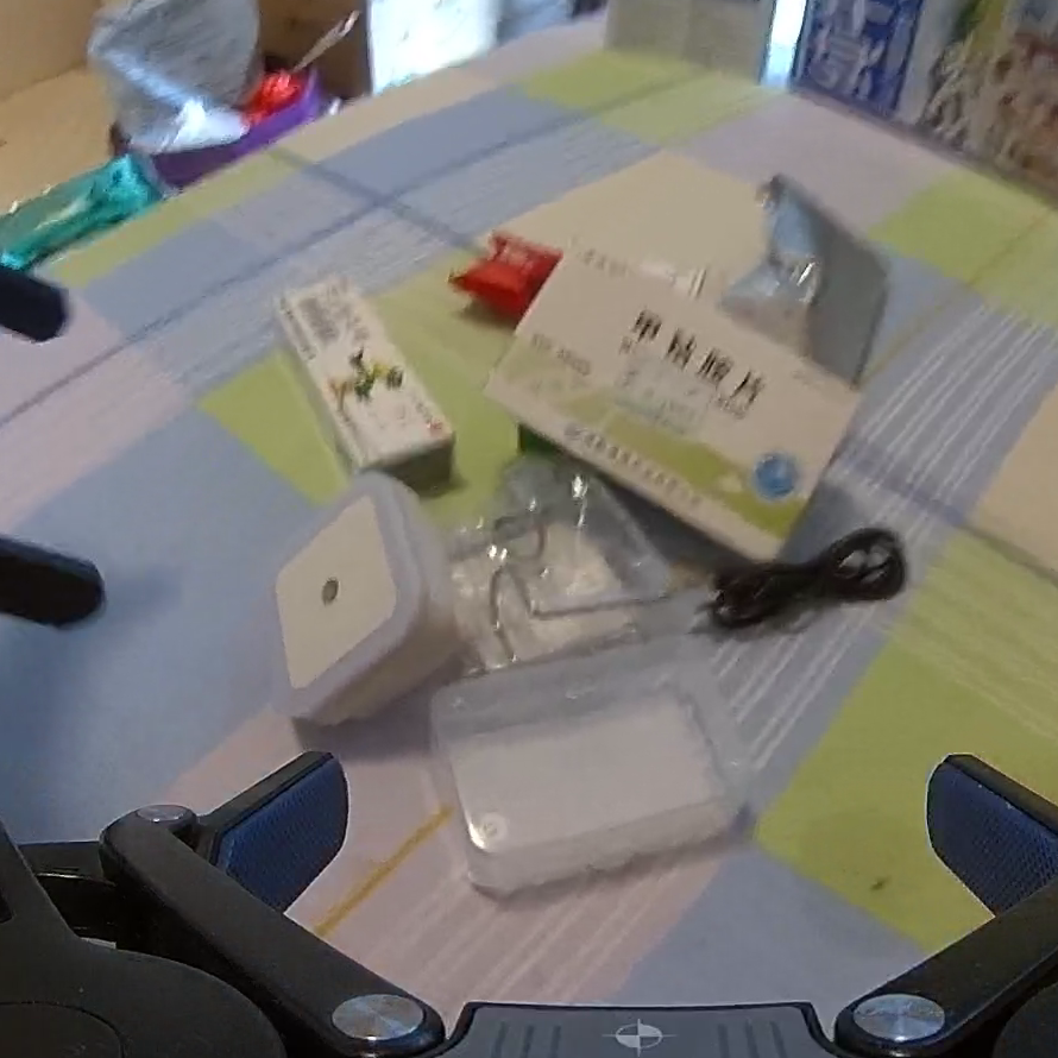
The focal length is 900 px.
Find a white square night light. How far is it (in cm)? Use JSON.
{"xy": [352, 606], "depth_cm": 25.3}
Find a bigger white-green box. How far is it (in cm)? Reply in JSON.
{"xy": [674, 403], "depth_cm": 31.1}
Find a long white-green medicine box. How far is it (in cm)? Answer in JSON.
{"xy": [365, 390], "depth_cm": 33.9}
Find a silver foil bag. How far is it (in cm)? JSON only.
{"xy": [807, 260], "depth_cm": 36.2}
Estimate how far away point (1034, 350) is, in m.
0.444
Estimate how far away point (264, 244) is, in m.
0.446
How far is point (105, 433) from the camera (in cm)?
34.8
